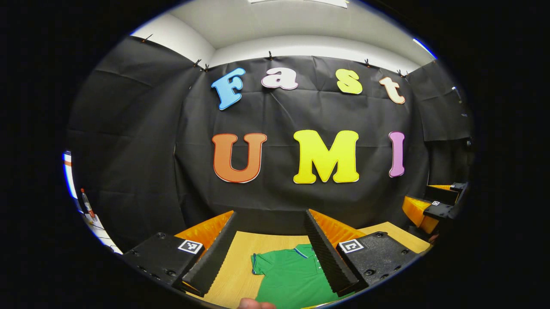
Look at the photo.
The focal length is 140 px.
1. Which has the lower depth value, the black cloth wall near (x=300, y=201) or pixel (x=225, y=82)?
The black cloth wall near (x=300, y=201) is nearer the lens.
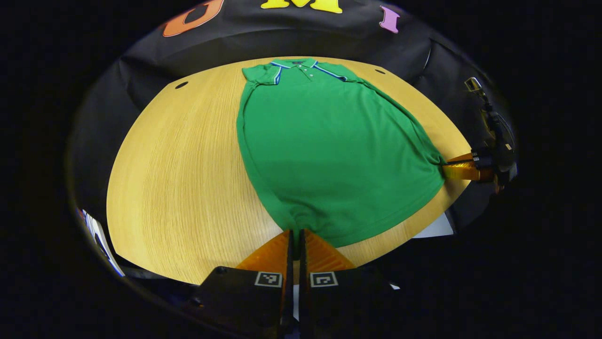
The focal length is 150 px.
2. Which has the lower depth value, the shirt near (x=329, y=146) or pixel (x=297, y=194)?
Pixel (x=297, y=194) is nearer the lens.
